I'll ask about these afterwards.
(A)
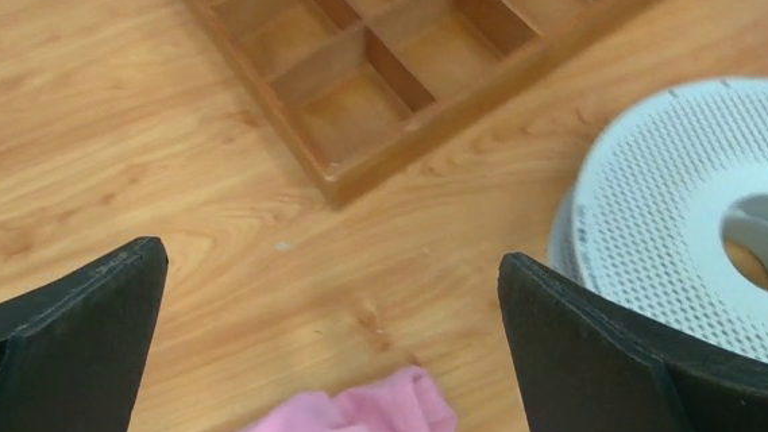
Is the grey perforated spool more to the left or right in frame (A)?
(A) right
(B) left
(A) right

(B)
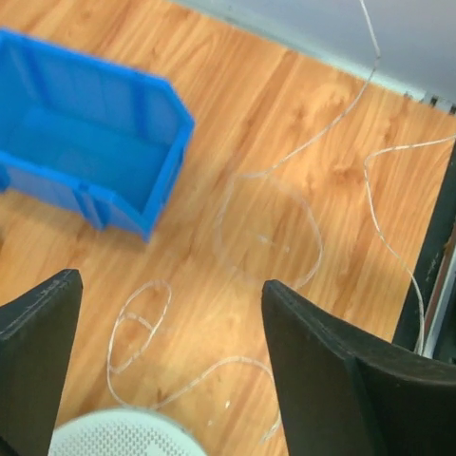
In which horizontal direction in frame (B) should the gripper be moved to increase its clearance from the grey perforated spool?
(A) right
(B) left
(A) right

